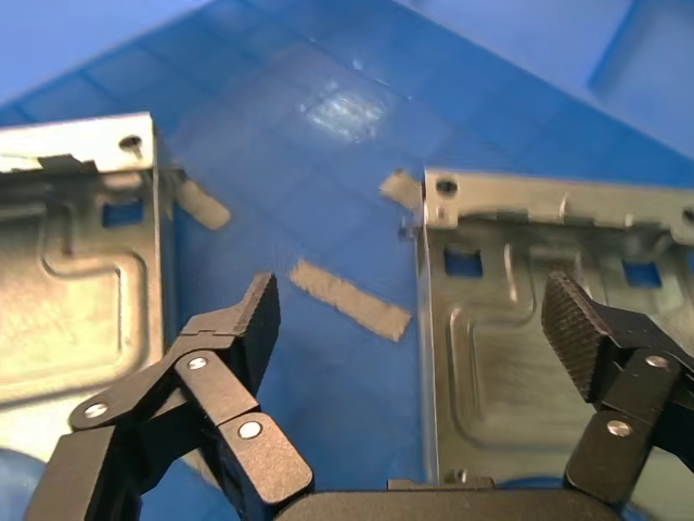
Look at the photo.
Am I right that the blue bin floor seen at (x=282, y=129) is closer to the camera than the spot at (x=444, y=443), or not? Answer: no
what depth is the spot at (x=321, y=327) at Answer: around 180 mm
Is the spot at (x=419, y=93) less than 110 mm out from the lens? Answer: no
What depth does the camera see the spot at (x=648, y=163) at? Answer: around 224 mm
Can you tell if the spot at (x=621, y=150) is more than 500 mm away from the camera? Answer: no
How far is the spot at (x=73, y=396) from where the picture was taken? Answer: around 153 mm
